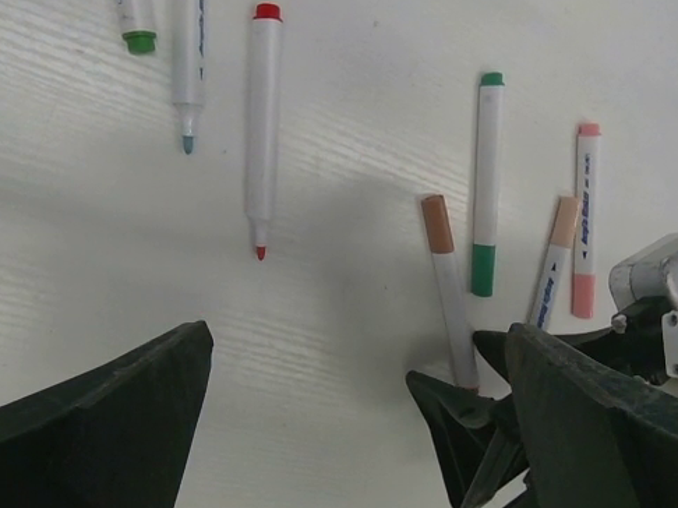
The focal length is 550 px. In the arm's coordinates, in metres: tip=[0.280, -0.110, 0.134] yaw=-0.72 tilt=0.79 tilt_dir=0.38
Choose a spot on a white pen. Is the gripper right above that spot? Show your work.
White pen: pixel (265, 56)
Spot straight below the gripper: (257, 261)
Offset right in the picture ≈ 0.006 m
Offset up in the picture ≈ 0.092 m
Picture right, in the arm's axes = (cos(yaw), sin(yaw)) = (cos(-0.72), sin(-0.72)) = (0.752, -0.659)
Picture up, in the arm's axes = (-sin(yaw), cos(yaw)) = (0.659, 0.752)
Move = offset right · picture right + offset up · picture up = 0.006 · (0.752, -0.659) + 0.092 · (0.659, 0.752) = (0.065, 0.065) m
Target = tip + move = (0.280, -0.110) + (0.065, 0.065) = (0.345, -0.045) m
Length of the move = √(0.065² + 0.065²) = 0.092 m
Lined up (within 0.02 m)? 0.092 ≥ 0.02, so no
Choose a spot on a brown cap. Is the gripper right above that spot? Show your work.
Brown cap: pixel (438, 230)
Spot straight below the gripper: (257, 261)
Offset right in the picture ≈ 0.096 m
Offset up in the picture ≈ 0.009 m
Picture right, in the arm's axes = (cos(yaw), sin(yaw)) = (cos(-0.72), sin(-0.72)) = (0.752, -0.659)
Picture up, in the arm's axes = (-sin(yaw), cos(yaw)) = (0.659, 0.752)
Move = offset right · picture right + offset up · picture up = 0.096 · (0.752, -0.659) + 0.009 · (0.659, 0.752) = (0.078, -0.056) m
Target = tip + move = (0.280, -0.110) + (0.078, -0.056) = (0.358, -0.166) m
Length of the move = √(0.078² + (-0.056)²) = 0.096 m
Lined up (within 0.02 m)? 0.096 ≥ 0.02, so no
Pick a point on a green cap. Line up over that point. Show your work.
Green cap: pixel (484, 253)
Spot straight below the gripper: (257, 261)
Offset right in the picture ≈ 0.127 m
Offset up in the picture ≈ -0.005 m
Picture right, in the arm's axes = (cos(yaw), sin(yaw)) = (cos(-0.72), sin(-0.72)) = (0.752, -0.659)
Picture up, in the arm's axes = (-sin(yaw), cos(yaw)) = (0.659, 0.752)
Move = offset right · picture right + offset up · picture up = 0.127 · (0.752, -0.659) + (-0.005) · (0.659, 0.752) = (0.092, -0.087) m
Target = tip + move = (0.280, -0.110) + (0.092, -0.087) = (0.372, -0.197) m
Length of the move = √(0.092² + (-0.087)²) = 0.127 m
Lined up before moving (within 0.02 m)? 0.127 ≥ 0.02, so no
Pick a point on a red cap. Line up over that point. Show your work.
Red cap: pixel (268, 11)
Spot straight below the gripper: (257, 261)
Offset right in the picture ≈ 0.008 m
Offset up in the picture ≈ 0.109 m
Picture right, in the arm's axes = (cos(yaw), sin(yaw)) = (cos(-0.72), sin(-0.72)) = (0.752, -0.659)
Picture up, in the arm's axes = (-sin(yaw), cos(yaw)) = (0.659, 0.752)
Move = offset right · picture right + offset up · picture up = 0.008 · (0.752, -0.659) + 0.109 · (0.659, 0.752) = (0.078, 0.077) m
Target = tip + move = (0.280, -0.110) + (0.078, 0.077) = (0.358, -0.033) m
Length of the move = √(0.078² + 0.077²) = 0.110 m
Lined up before moving (within 0.02 m)? 0.110 ≥ 0.02, so no
